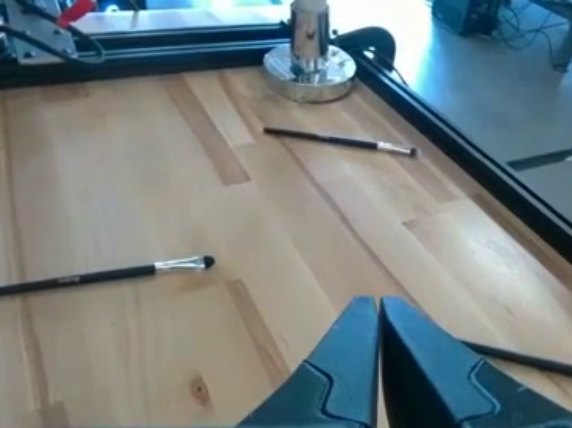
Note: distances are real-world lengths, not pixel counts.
1. Tell me the distance between the point at [511, 254] and the point at [16, 204].
Somewhere around 35.3 cm.
2. Tell me the distance between the point at [452, 59] and the point at [494, 58].
Somewhere around 30.0 cm.
3. Tell me the distance between the point at [223, 403] and the point at [561, 72].
Somewhere around 324.9 cm.
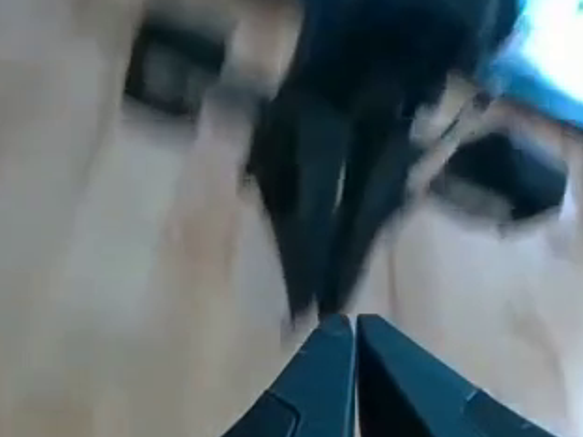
4. Tell me the distance between the point at [475, 10] and the point at [469, 4].
Somewhere around 0.3 cm.
5. Tell me the distance between the point at [501, 200] and the point at [77, 340].
Somewhere around 19.6 cm.
6. Tell me the distance between the point at [27, 338] and the point at [139, 348].
Somewhere around 4.8 cm.
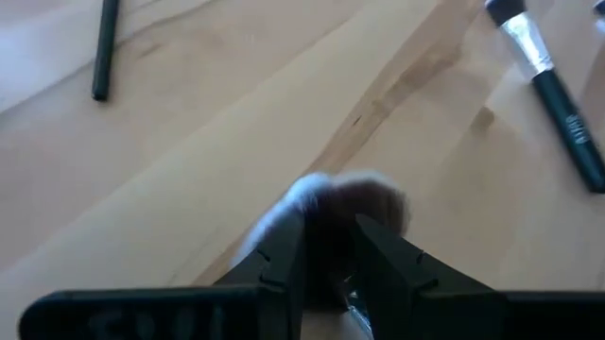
7. Tell me the distance between the point at [501, 269] and the point at [85, 198].
Somewhere around 16.5 cm.
8. Tell me the distance between the point at [446, 238] and the point at [381, 228].
Somewhere around 5.4 cm.
9. Tell me the distance between the point at [406, 84] and the point at [80, 100].
Somewhere around 15.1 cm.
